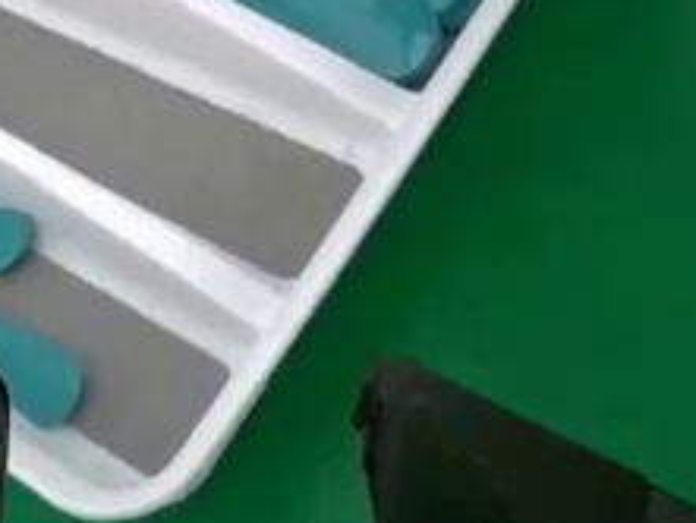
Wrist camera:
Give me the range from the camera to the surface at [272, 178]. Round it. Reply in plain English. Relative to the camera, the surface at [272, 178] sits at a depth of 26cm.
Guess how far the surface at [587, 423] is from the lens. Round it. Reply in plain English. The surface at [587, 423] lies at roughly 23cm from the camera.
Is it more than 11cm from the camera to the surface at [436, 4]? yes
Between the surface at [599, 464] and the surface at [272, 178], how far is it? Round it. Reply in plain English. The Euclidean distance from the surface at [272, 178] to the surface at [599, 464] measures 18cm.
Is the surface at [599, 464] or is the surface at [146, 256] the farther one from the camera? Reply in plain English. Between the surface at [599, 464] and the surface at [146, 256], the more distant from the lens is the surface at [146, 256].
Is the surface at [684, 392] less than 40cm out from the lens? yes
